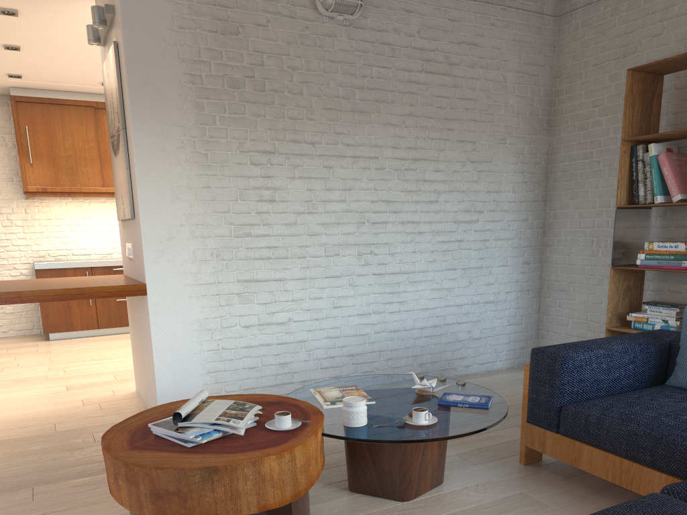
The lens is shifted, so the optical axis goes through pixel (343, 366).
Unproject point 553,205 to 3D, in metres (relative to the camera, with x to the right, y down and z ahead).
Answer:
(1.76, -1.35, 4.92)

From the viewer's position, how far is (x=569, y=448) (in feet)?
9.06

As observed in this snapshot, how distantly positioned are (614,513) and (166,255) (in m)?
2.92

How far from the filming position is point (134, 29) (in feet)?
10.8

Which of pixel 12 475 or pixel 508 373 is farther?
pixel 508 373

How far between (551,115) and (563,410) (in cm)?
313

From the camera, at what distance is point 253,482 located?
6.71ft

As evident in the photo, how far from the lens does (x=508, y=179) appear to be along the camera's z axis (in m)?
4.73

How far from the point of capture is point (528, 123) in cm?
471

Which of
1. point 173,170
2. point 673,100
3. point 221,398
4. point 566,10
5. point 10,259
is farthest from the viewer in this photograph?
point 10,259

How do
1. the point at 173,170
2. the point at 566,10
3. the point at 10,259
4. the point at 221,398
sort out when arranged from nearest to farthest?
1. the point at 221,398
2. the point at 173,170
3. the point at 566,10
4. the point at 10,259

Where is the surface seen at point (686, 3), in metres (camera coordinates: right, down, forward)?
(2.21, -2.34, 3.76)

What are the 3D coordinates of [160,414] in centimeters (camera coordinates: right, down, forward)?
(-80, 21, 255)

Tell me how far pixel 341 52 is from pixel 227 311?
188 centimetres

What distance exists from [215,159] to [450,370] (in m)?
2.45

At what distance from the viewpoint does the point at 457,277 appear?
15.4 ft

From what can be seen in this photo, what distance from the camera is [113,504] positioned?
8.88 feet

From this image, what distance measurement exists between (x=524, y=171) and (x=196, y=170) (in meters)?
2.69

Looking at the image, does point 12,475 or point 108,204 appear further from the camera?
point 108,204

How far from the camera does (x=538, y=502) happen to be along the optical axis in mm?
2638

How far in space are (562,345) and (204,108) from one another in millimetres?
2510

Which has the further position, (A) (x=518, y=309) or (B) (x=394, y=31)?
(A) (x=518, y=309)

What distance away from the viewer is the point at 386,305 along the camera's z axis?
443 cm
